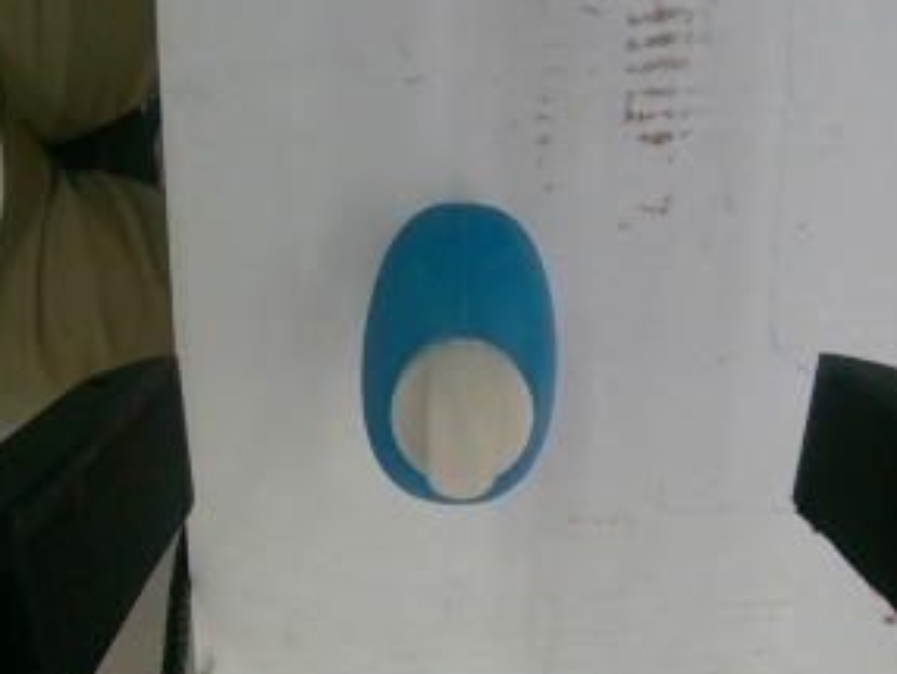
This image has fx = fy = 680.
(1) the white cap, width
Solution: Just about 33 mm.
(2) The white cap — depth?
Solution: Its depth is about 150 mm.
